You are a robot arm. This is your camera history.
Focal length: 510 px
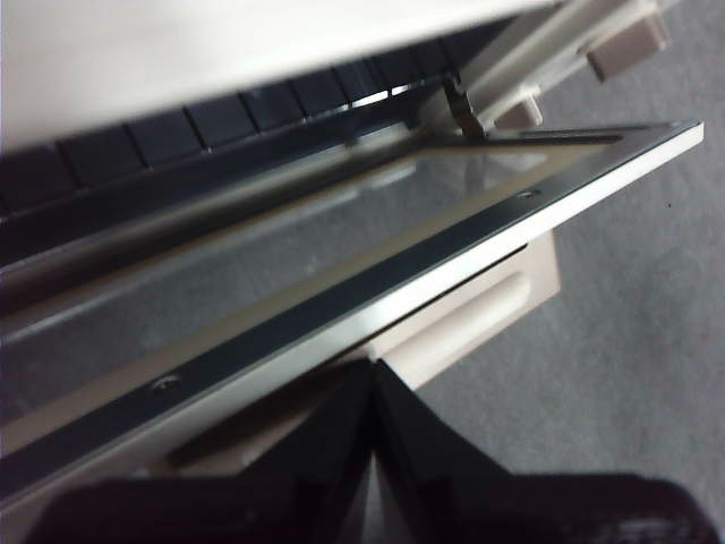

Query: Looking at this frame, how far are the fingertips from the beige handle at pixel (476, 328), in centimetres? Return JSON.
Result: {"answer_cm": 4.3}
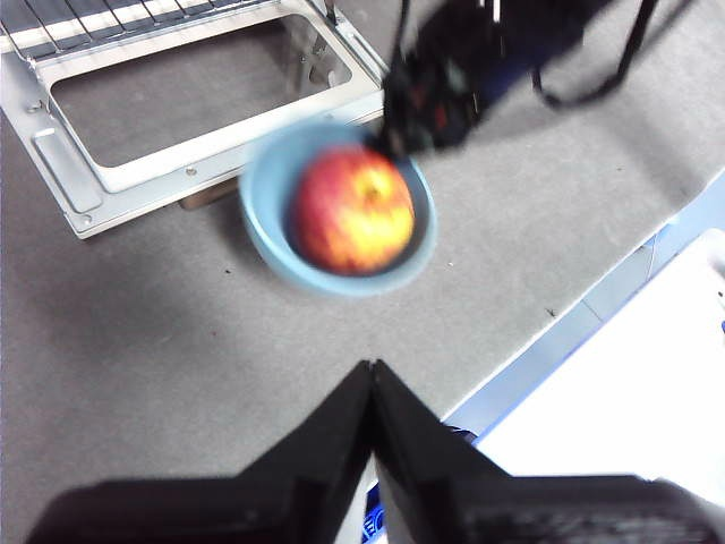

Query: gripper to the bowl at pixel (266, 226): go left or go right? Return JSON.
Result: {"answer": "left"}
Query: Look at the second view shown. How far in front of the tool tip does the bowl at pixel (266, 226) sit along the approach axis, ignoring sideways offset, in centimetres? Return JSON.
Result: {"answer_cm": 20.1}
